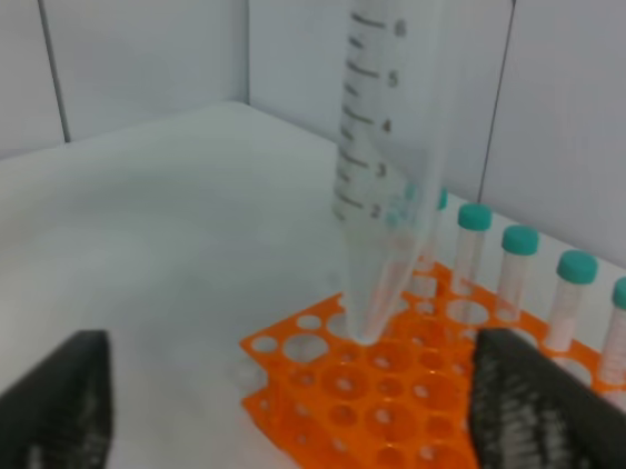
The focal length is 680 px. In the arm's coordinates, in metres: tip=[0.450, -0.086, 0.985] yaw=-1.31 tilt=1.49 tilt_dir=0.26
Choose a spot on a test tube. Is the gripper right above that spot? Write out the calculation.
Test tube: at (577, 266)
Where the gripper would land: below the image
Error right in the image ~ 0.205 m
Error up in the image ~ 0.279 m
Image right, in the arm's axes = (cos(yaw), sin(yaw)) = (cos(-1.31), sin(-1.31)) = (0.258, -0.966)
Image up, in the arm's axes = (-sin(yaw), cos(yaw)) = (0.966, 0.258)
Move = error right * image right + error up * image up = 0.205 * (0.258, -0.966) + 0.279 * (0.966, 0.258) = (0.322, -0.126) m
New position = tip + move = (0.450, -0.086) + (0.322, -0.126) = (0.772, -0.212) m
Distance to move = sqrt(0.322**2 + (-0.126)**2) = 0.346 m
Lined up (within 0.02 m)? 0.346 >= 0.02, so no
